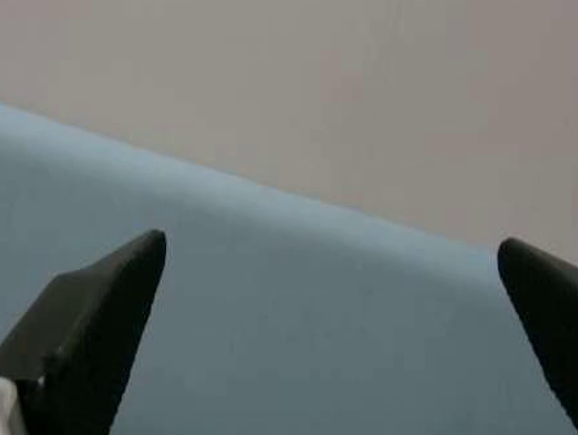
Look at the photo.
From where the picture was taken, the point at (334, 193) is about 74.7 cm away.
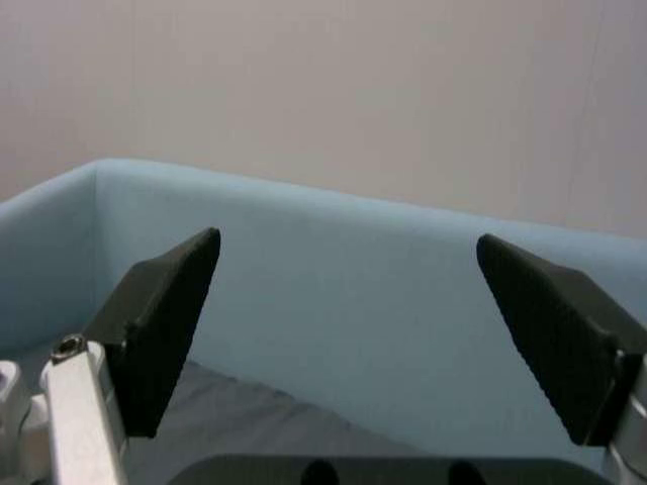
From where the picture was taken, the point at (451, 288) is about 63.4 cm away.
